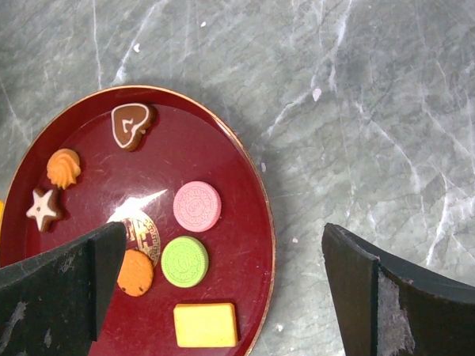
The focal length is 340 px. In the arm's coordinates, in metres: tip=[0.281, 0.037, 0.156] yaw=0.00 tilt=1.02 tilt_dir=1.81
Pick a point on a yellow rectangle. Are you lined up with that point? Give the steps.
Yellow rectangle: at (206, 324)
Spot straight below the gripper: (294, 228)
Error right in the picture ~ -0.073 m
Error up in the picture ~ -0.082 m
Picture right, in the arm's axes = (cos(yaw), sin(yaw)) = (cos(0.00), sin(0.00)) = (1.000, 0.000)
Picture up, in the arm's axes = (-sin(yaw), cos(yaw)) = (0.000, 1.000)
Move = error right * picture right + error up * picture up = -0.073 * (1.000, 0.000) + (-0.082) * (0.000, 1.000) = (-0.073, -0.082) m
Target = tip + move = (0.281, 0.037) + (-0.073, -0.082) = (0.208, -0.045) m
Length of the move = sqrt((-0.073)**2 + (-0.082)**2) = 0.110 m
Lined up (within 0.02 m)? 0.110 >= 0.02, so no
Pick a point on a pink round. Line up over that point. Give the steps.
Pink round: at (196, 207)
Spot straight below the gripper: (294, 228)
Error right in the picture ~ -0.084 m
Error up in the picture ~ 0.018 m
Picture right, in the arm's axes = (cos(yaw), sin(yaw)) = (cos(0.00), sin(0.00)) = (1.000, 0.000)
Picture up, in the arm's axes = (-sin(yaw), cos(yaw)) = (0.000, 1.000)
Move = error right * picture right + error up * picture up = -0.084 * (1.000, 0.000) + 0.018 * (0.000, 1.000) = (-0.084, 0.018) m
Target = tip + move = (0.281, 0.037) + (-0.084, 0.018) = (0.197, 0.055) m
Length of the move = sqrt((-0.084)**2 + 0.018**2) = 0.086 m
Lined up before the move (within 0.02 m)? 0.086 >= 0.02, so no
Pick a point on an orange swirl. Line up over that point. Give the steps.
Orange swirl: at (63, 169)
Spot straight below the gripper: (294, 228)
Error right in the picture ~ -0.235 m
Error up in the picture ~ 0.059 m
Picture right, in the arm's axes = (cos(yaw), sin(yaw)) = (cos(0.00), sin(0.00)) = (1.000, 0.000)
Picture up, in the arm's axes = (-sin(yaw), cos(yaw)) = (0.000, 1.000)
Move = error right * picture right + error up * picture up = -0.235 * (1.000, 0.000) + 0.059 * (0.000, 1.000) = (-0.235, 0.059) m
Target = tip + move = (0.281, 0.037) + (-0.235, 0.059) = (0.046, 0.096) m
Length of the move = sqrt((-0.235)**2 + 0.059**2) = 0.242 m
Lined up before the move (within 0.02 m)? 0.242 >= 0.02, so no
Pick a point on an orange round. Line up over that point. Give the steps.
Orange round: at (135, 274)
Spot straight below the gripper: (294, 228)
Error right in the picture ~ -0.147 m
Error up in the picture ~ -0.045 m
Picture right, in the arm's axes = (cos(yaw), sin(yaw)) = (cos(0.00), sin(0.00)) = (1.000, 0.000)
Picture up, in the arm's axes = (-sin(yaw), cos(yaw)) = (0.000, 1.000)
Move = error right * picture right + error up * picture up = -0.147 * (1.000, 0.000) + (-0.045) * (0.000, 1.000) = (-0.147, -0.045) m
Target = tip + move = (0.281, 0.037) + (-0.147, -0.045) = (0.134, -0.008) m
Length of the move = sqrt((-0.147)**2 + (-0.045)**2) = 0.154 m
Lined up before the move (within 0.02 m)? 0.154 >= 0.02, so no
